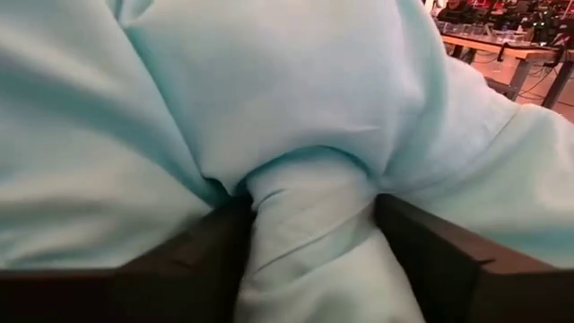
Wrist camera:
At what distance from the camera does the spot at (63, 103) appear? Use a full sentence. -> The camera sees the spot at (63, 103) at a depth of 8.0 cm.
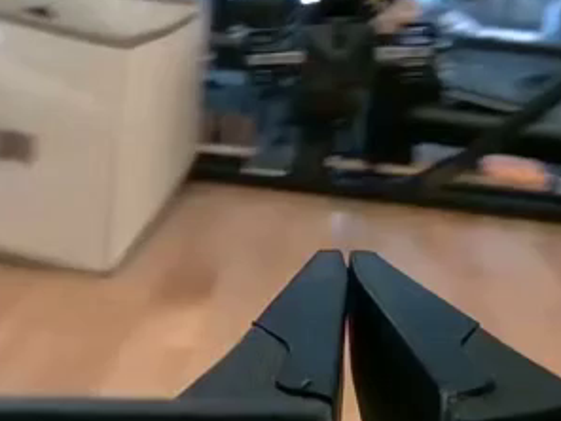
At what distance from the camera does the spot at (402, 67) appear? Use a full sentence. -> The camera sees the spot at (402, 67) at a depth of 58.4 cm.
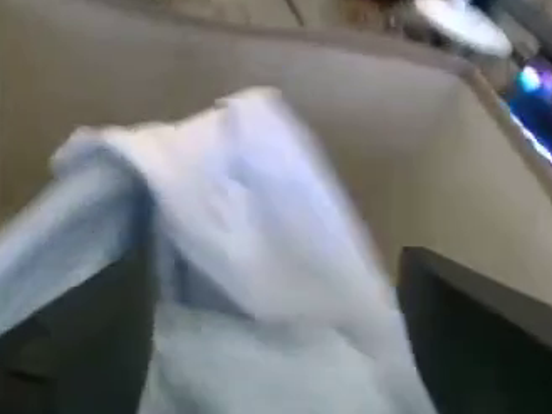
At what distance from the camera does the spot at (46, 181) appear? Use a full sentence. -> The camera sees the spot at (46, 181) at a depth of 32.6 cm.
